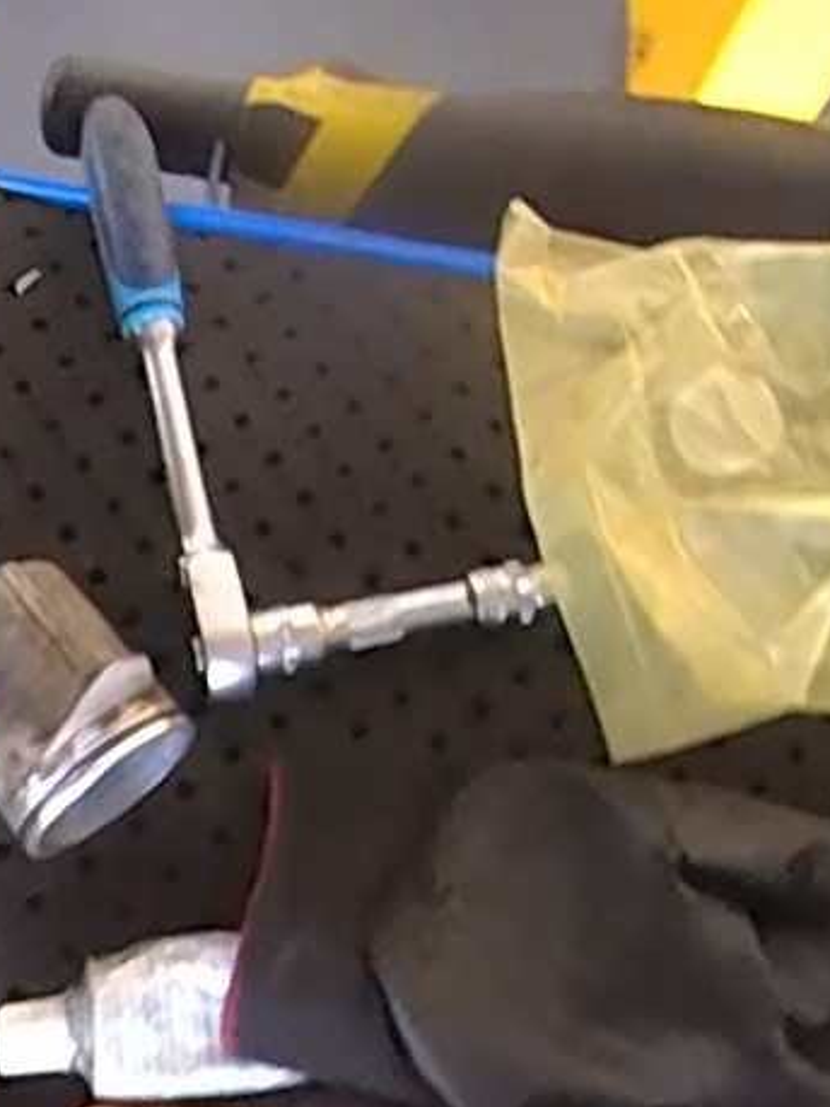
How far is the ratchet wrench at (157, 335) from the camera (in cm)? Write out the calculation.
Edges: (92, 100), (249, 693)
Real size parallel to the image plane ~ 17.8 cm
Apparent size = sqrt((249 - 92)**2 + (693 - 100)**2) = 613 px
Focal length ~ 1370 px
Depth = focal length * real size / apparent size = 1370 * 17.8 / 613 = 39.8 cm
